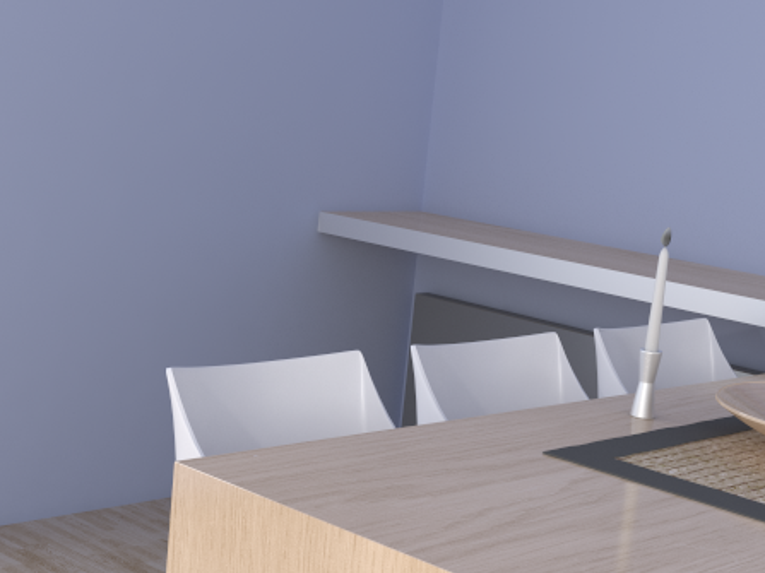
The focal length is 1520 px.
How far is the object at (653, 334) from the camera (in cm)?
273.5
